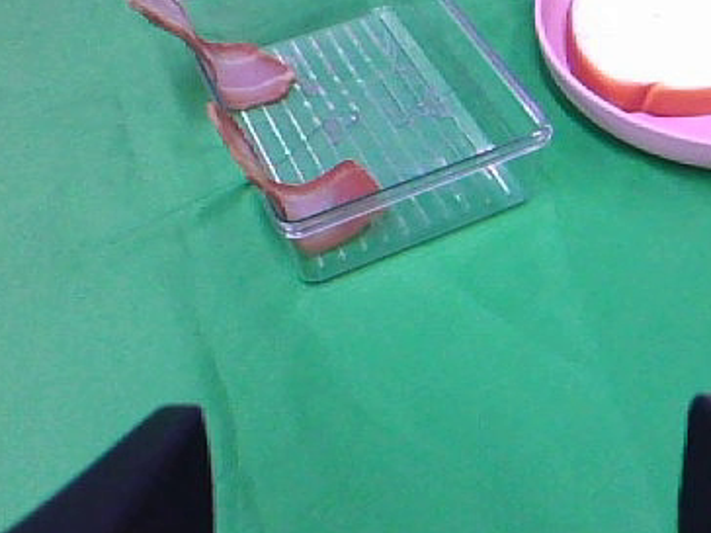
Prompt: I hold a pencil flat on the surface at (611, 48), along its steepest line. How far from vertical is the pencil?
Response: 85°

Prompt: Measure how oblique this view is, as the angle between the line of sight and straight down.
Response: 38°

